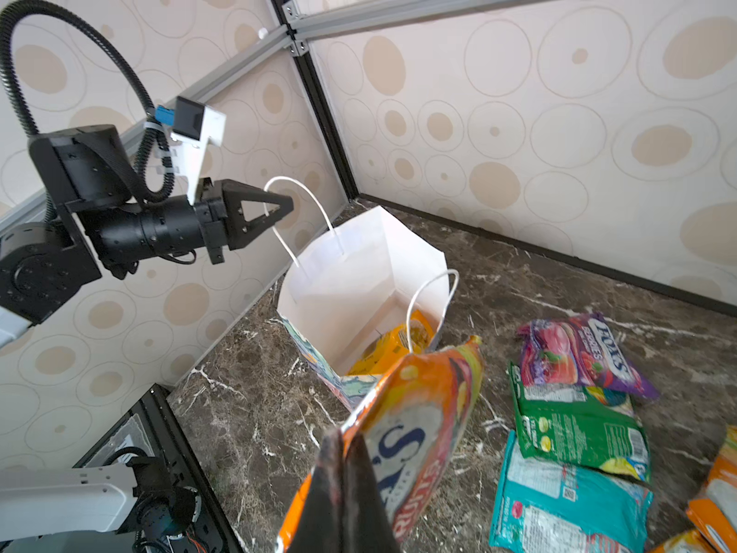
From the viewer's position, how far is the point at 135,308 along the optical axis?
2.068 ft

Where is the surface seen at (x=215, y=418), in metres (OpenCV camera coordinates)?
(-0.319, 0.277, 0.620)

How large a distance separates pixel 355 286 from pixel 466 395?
0.381m

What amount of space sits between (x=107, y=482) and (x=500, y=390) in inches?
22.70

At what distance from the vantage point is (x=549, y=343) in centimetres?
48.6

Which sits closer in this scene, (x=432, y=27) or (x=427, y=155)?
(x=432, y=27)

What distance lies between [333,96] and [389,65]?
204mm

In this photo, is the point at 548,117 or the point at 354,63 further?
the point at 354,63

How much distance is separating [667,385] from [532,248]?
0.291 m

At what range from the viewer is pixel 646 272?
22.80 inches

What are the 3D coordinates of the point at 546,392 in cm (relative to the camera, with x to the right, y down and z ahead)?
(25.3, 15.7, 46.9)

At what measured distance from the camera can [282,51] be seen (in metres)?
0.688

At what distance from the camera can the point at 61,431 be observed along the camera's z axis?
0.601m

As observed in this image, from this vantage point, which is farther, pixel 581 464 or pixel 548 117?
pixel 548 117

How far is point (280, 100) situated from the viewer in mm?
724

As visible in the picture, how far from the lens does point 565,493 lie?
0.395m

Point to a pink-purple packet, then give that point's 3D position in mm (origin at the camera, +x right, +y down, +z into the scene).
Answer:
(581, 354), at (303, 104, 470)

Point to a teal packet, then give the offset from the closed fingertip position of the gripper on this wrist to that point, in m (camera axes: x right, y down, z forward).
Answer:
(564,502), offset (0.239, 0.202, 0.294)

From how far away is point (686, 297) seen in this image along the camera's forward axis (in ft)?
1.757

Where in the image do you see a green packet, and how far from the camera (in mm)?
(581, 424), 430 mm
